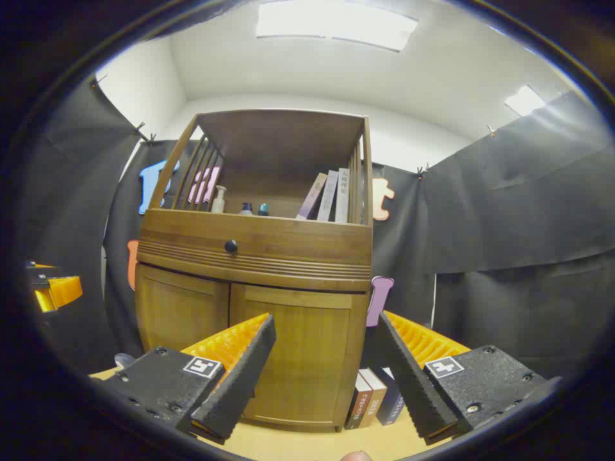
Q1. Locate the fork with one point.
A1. Not in frame

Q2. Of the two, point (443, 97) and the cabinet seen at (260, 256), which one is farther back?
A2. Point (443, 97)

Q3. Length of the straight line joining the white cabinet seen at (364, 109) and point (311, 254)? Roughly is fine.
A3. No white cabinet in view

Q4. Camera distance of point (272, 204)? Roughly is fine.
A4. 854 mm

